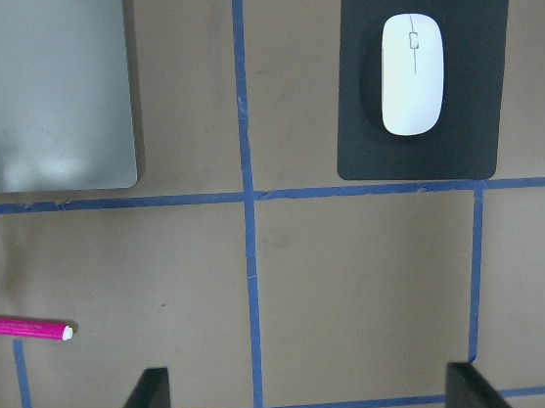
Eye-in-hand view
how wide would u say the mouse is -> 59mm
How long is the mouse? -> 113mm
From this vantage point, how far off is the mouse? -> 422mm
